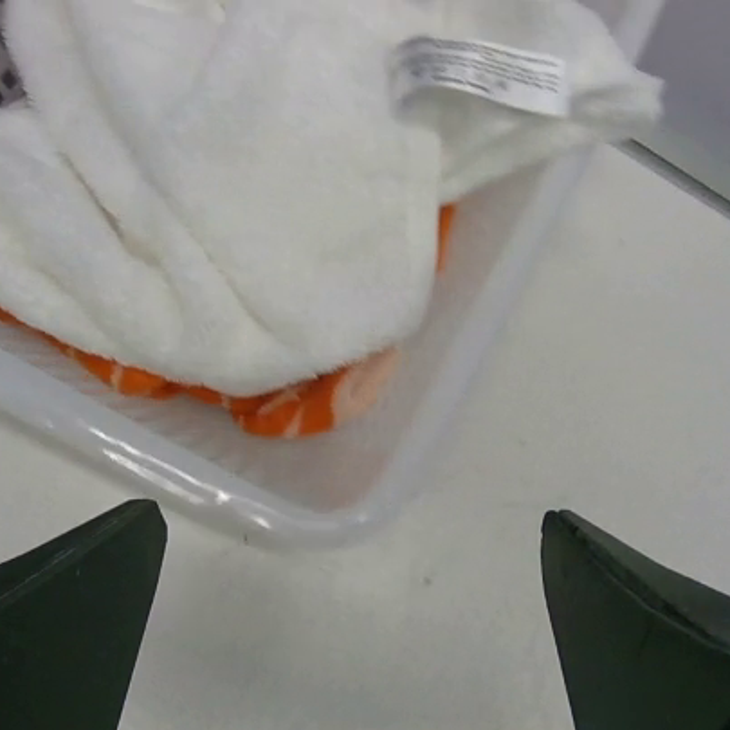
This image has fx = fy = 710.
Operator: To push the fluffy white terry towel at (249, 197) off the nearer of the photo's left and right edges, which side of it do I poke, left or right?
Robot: Right
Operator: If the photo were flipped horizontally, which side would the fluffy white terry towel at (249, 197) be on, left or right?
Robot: Right
